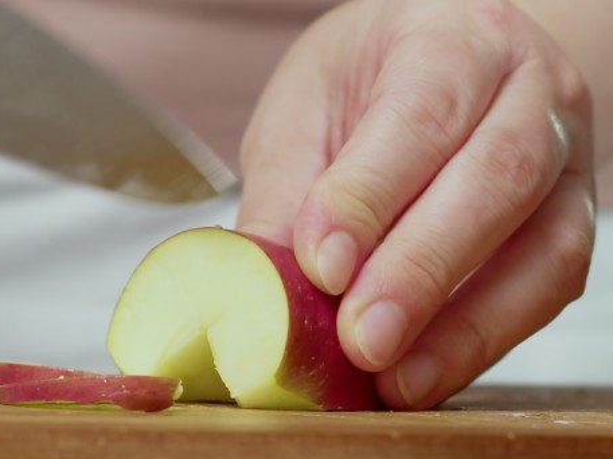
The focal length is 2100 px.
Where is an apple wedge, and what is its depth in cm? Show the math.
Position in the image: (235, 326)
Edge pixels: (128, 283), (373, 380)
Size in the image = √((373 − 128)² + (380 − 283)²) = 264 px
Physical size ≈ 5.3 cm
Depth = focal length × physical size / size in the image = 2100 × 5.3 / 264 = 42.2 cm
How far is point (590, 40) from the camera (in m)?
0.498
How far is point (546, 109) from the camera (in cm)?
45.7
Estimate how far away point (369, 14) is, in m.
0.477
